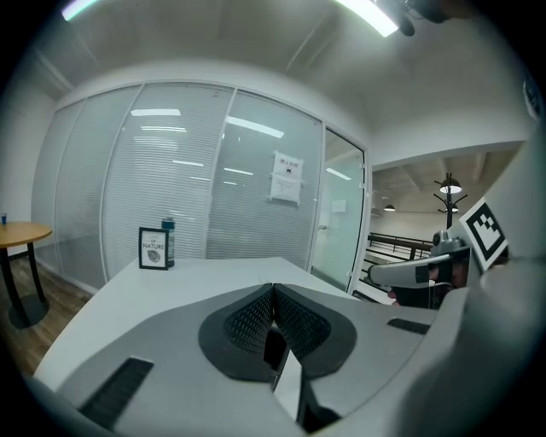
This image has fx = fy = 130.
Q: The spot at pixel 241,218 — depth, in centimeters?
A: ~110.6 cm
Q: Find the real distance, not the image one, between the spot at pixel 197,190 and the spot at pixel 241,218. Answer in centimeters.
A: ~43.4 cm
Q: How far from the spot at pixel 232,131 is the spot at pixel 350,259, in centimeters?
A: ~224.2 cm
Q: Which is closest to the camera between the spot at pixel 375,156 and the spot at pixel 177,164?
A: the spot at pixel 177,164
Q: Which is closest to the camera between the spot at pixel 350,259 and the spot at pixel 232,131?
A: the spot at pixel 232,131
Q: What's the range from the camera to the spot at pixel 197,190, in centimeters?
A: ~95.9 cm
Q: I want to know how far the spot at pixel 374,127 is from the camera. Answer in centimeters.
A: ~167.3 cm
